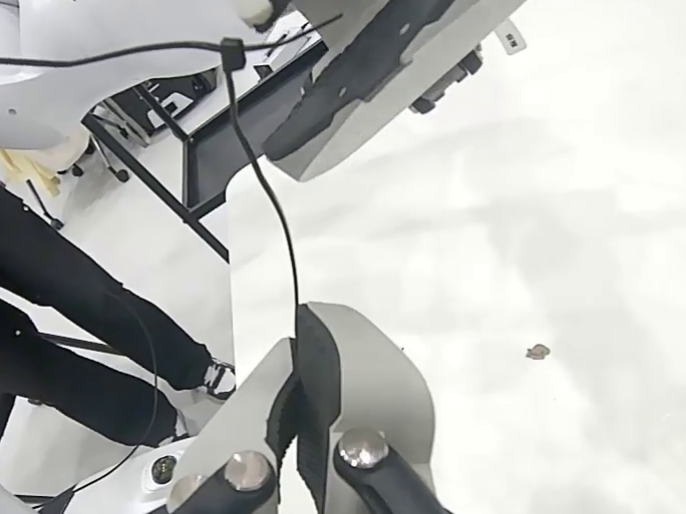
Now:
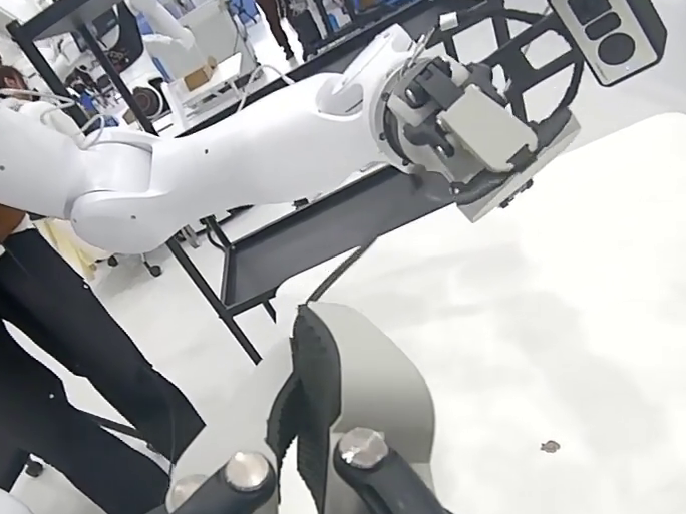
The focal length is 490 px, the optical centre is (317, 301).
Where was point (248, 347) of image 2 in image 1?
[218, 246]
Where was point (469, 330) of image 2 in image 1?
[444, 218]
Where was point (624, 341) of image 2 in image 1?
[630, 216]
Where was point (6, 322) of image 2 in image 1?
out of view
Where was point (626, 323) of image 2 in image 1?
[632, 193]
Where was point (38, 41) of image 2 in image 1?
out of view
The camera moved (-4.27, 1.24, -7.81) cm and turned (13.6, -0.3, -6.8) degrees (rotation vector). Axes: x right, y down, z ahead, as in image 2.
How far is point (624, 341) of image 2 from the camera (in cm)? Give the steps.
In image 1: (630, 216)
Lens distortion: too large to triangulate
Depth ≈ 40.8 cm
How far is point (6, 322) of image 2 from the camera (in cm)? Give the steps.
In image 1: out of view, so can't triangulate
Depth ≈ 87.6 cm
